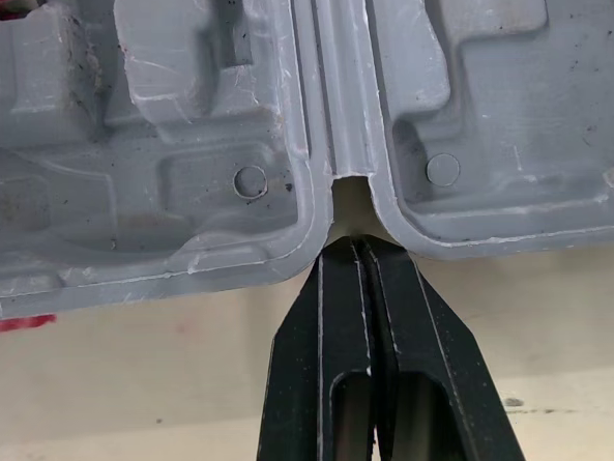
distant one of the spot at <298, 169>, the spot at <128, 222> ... the spot at <128, 222>
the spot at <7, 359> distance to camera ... 103mm
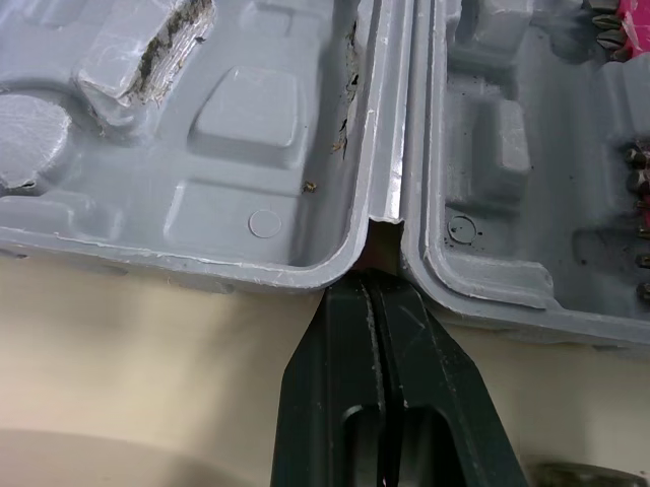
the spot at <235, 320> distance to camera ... 92mm
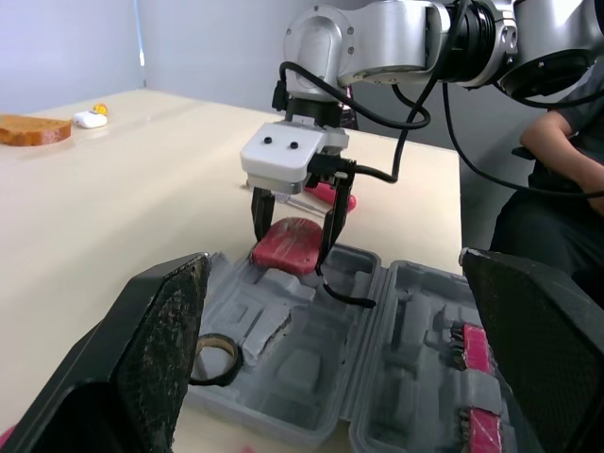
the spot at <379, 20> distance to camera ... 264mm
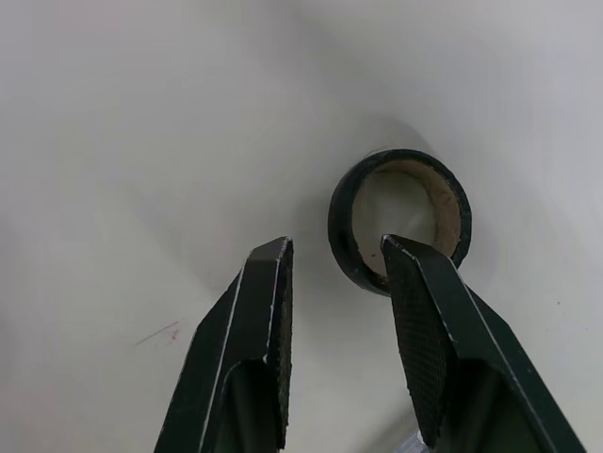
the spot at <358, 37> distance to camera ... 113mm
